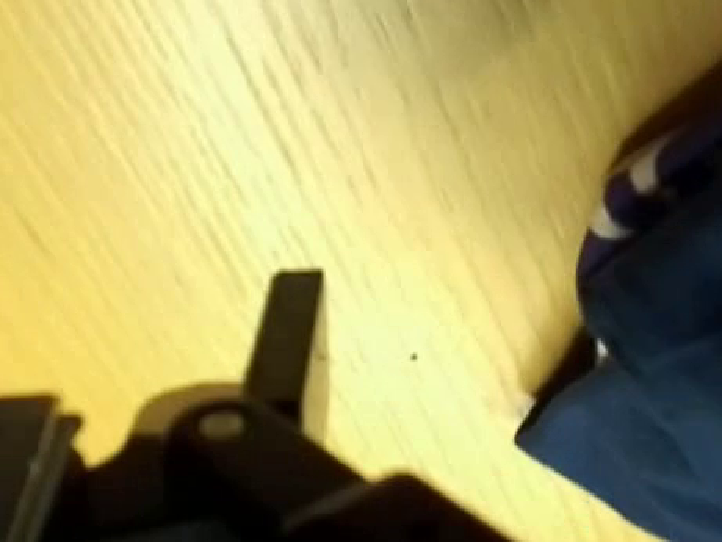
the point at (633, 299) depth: 20.6 cm
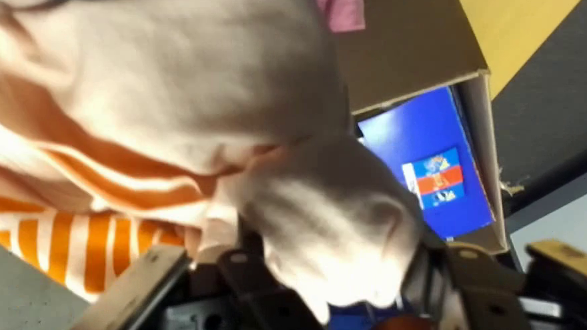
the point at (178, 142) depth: 16.5 cm
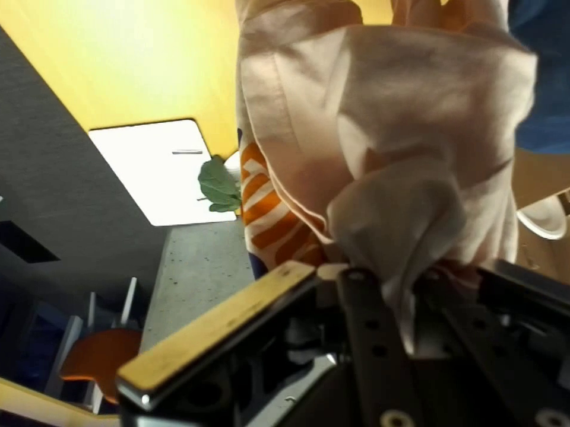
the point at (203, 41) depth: 63.6 cm
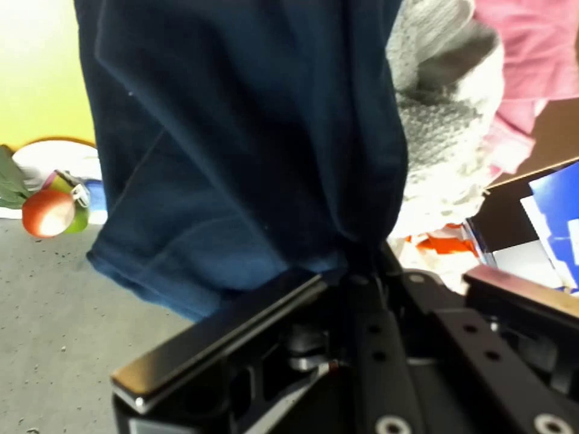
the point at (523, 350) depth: 11.3 cm
